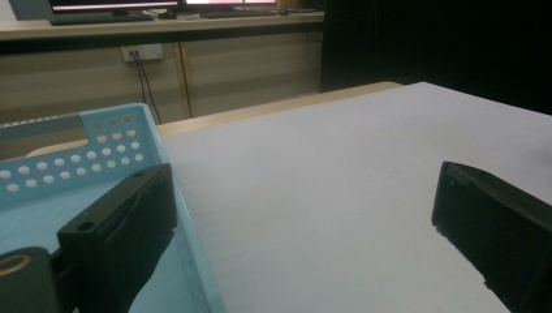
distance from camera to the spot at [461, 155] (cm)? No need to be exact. 38
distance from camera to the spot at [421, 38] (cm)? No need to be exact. 120
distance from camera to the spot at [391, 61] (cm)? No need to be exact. 141
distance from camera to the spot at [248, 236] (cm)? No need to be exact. 25
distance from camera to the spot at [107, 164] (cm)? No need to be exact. 31
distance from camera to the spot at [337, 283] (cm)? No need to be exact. 21
